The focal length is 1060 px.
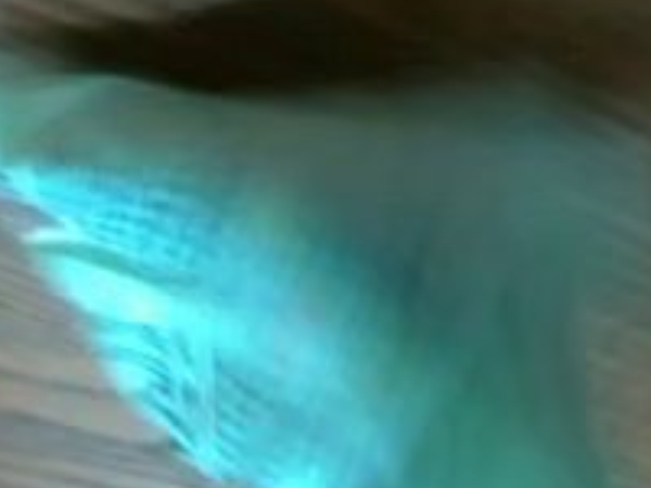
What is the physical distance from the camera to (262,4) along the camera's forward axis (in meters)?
0.166

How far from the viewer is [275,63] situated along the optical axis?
0.562ft

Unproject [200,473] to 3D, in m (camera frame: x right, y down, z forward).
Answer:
(-0.025, 0.048, 0.232)

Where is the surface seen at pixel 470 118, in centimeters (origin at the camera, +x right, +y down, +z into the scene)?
(2.4, -2.0, 17.0)

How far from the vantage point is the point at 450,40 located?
0.533 feet

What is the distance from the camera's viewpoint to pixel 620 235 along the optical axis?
0.581 feet

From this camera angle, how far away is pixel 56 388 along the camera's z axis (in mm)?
226

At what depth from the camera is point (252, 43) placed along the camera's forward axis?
0.558 ft

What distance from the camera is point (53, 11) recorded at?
0.174 metres

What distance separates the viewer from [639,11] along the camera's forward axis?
0.153 m

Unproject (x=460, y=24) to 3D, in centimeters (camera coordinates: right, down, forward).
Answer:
(2.1, -3.4, 16.1)

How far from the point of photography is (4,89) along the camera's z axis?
18.3 centimetres
